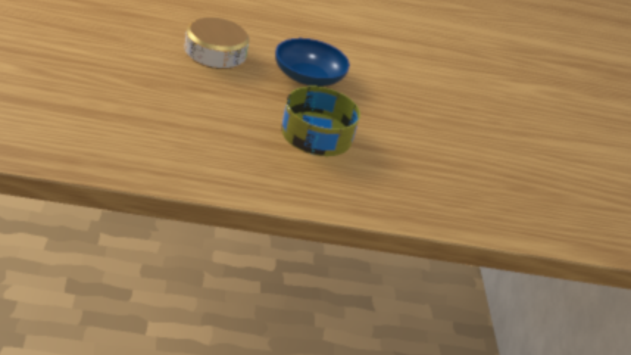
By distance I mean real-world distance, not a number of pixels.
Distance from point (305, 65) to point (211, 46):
5.6 in
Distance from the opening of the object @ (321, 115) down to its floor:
1.5 in
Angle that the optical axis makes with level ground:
37 degrees
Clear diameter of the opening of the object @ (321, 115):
3.5 in
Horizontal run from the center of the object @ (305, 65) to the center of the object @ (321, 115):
5.4 in
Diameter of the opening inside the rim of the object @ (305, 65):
3.8 in
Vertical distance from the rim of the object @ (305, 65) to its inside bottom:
1.0 in
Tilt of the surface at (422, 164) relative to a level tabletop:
0 degrees
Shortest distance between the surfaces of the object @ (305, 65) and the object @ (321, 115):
1.6 in
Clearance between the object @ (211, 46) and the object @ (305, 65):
1.5 in
